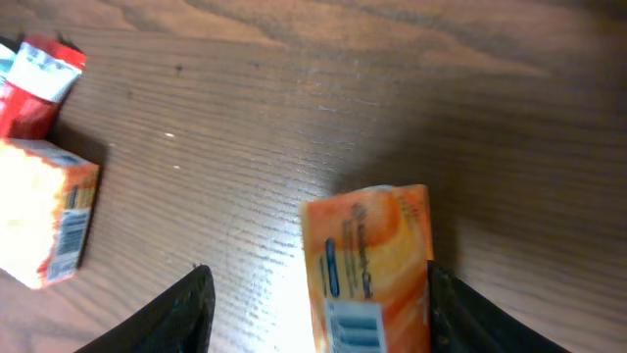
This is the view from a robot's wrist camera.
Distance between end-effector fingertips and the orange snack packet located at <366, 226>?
0.029 m
